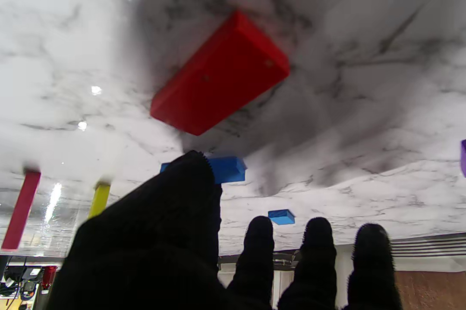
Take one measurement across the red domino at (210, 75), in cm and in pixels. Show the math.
Physical size ≈ 2.0 cm
Endpoints: (190, 57), (242, 106)
Size in pixels = √((242 - 190)² + (106 - 57)²) = 71 px
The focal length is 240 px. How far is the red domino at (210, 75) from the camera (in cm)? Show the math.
Depth = focal length × physical size / size in pixels = 240 × 2.0 / 71 = 6.8 cm
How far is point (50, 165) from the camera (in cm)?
12.9
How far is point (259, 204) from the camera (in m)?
0.21
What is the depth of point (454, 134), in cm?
10.7
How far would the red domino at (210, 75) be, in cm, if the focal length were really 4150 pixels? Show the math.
Depth = focal length × physical size / size in pixels = 4150 × 2.0 / 71 = 116.9 cm
